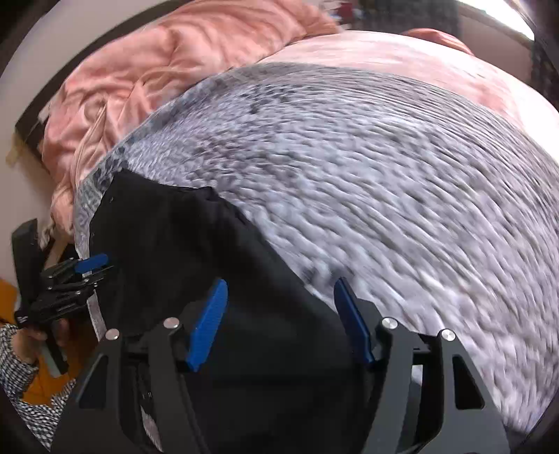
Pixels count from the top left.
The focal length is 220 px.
- How far into the scene is the bedspread at pixel (x=384, y=174), counting from the camera? Use centimetres. Reply in plain English.
- 20.5 cm from the camera.
- Based on this photo, what's the distance between the spot at (x=293, y=257) and the spot at (x=312, y=80)? Use centimetres. Reply in plain English.
- Just about 39.1 cm.
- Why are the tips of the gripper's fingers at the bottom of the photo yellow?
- The tips of the gripper's fingers are blue, not yellow.
- Not the pixel distance, the real one: how far is the bedspread at pixel (x=384, y=174) from the point at pixel (x=196, y=251)? Use centimetres. Reply in plain English.
- Somewhere around 21.4 cm.
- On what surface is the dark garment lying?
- The dark garment is lying on a soft, patterned grey cover.
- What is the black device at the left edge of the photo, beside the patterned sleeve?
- A hand-held gripper
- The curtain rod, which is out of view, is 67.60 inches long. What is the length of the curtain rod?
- 67.60 inches
